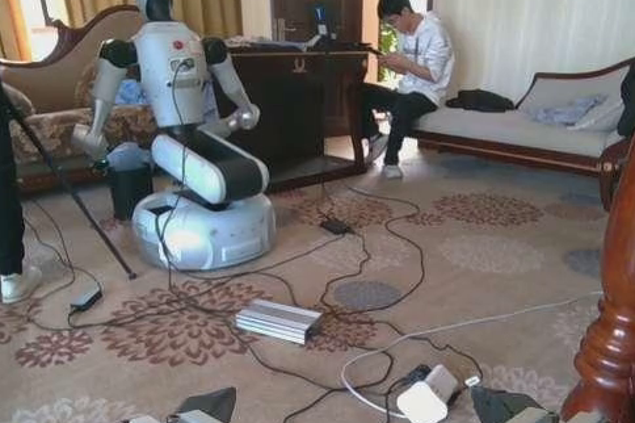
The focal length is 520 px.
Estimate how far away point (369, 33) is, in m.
4.791
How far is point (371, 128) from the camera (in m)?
3.693
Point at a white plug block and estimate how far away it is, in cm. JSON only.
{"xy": [423, 402], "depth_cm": 122.3}
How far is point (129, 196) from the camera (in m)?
2.568
